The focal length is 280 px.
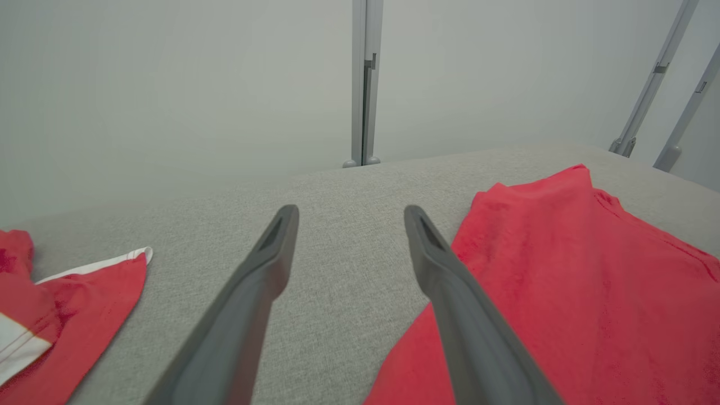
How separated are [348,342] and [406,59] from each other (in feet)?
2.093

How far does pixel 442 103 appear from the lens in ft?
2.420

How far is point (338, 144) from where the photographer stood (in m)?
0.709

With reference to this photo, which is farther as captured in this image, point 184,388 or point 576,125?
point 576,125

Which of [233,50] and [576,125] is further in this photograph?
[576,125]

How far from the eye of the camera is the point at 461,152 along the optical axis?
0.842 metres

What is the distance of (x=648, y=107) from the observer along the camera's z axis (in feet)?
3.060

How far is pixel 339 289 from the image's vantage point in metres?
0.225

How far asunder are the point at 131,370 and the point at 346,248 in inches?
6.90

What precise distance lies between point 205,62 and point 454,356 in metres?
0.645

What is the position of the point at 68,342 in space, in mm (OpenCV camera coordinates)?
(-196, 98, 173)

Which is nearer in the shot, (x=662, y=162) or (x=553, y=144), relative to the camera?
(x=553, y=144)

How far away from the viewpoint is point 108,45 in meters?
0.470

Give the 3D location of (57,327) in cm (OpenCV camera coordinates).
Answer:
(-21.2, 9.2, 17.9)

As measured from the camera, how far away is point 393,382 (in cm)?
15.3

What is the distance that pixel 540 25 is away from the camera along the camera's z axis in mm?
701

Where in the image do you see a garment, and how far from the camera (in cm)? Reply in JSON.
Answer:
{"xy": [73, 303], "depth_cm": 19.7}

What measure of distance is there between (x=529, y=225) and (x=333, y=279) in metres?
0.180
